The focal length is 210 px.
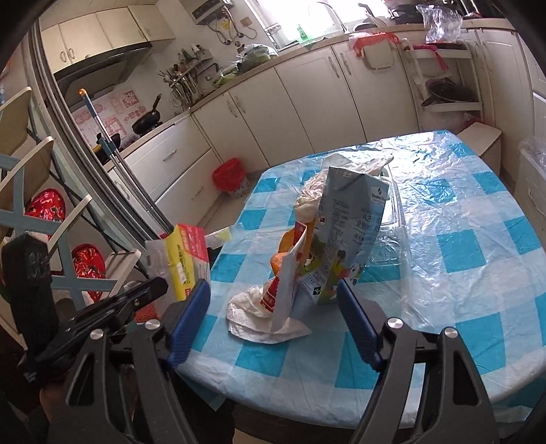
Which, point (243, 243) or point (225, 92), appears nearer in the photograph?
point (243, 243)

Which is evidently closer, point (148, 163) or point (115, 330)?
point (115, 330)

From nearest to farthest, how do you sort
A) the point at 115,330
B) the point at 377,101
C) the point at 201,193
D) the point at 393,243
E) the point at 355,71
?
the point at 115,330, the point at 393,243, the point at 355,71, the point at 377,101, the point at 201,193

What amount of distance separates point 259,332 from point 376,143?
17.28 inches

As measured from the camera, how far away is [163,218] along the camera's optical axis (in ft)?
2.565

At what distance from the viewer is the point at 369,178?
0.150 m

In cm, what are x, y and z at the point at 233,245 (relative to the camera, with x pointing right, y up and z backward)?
(-6.9, -2.8, -36.8)

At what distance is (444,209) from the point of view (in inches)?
8.32

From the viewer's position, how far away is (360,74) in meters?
0.860

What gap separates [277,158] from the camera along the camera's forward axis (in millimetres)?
1482

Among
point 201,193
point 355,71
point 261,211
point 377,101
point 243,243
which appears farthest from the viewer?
point 201,193

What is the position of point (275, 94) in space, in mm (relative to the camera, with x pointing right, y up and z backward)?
(20, 845, -1128)

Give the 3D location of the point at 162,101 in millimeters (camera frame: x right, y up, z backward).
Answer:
(-1136, 1318, -1650)

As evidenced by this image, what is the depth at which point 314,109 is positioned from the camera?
112.7cm

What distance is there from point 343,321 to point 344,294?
0.106 meters

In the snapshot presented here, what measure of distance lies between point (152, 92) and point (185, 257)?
2.228 metres

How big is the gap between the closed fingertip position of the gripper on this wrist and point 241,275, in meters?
0.185

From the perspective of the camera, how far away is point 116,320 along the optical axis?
10.8cm

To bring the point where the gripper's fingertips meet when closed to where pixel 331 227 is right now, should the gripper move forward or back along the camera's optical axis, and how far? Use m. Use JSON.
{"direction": "forward", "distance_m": 0.061}

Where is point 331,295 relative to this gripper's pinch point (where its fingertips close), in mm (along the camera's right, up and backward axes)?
(52, -24, -50)

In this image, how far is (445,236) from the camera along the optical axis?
7.39 inches

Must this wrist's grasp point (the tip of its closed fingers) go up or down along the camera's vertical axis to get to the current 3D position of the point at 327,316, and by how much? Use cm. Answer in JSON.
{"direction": "down", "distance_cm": 5.4}

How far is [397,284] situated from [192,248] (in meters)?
0.236

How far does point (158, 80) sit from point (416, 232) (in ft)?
7.942

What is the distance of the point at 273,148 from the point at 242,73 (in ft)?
1.952

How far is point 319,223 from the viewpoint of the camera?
205 mm

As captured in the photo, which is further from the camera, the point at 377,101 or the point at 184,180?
the point at 184,180
